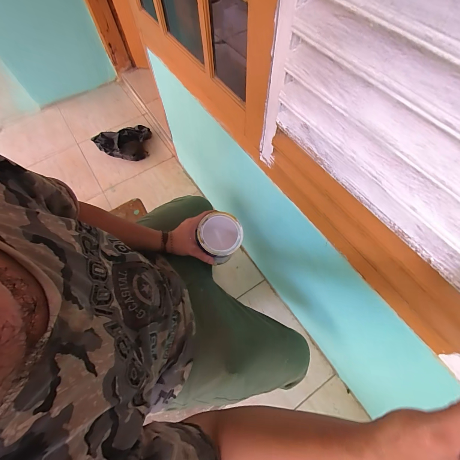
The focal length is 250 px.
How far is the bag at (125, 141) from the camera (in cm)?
129.5
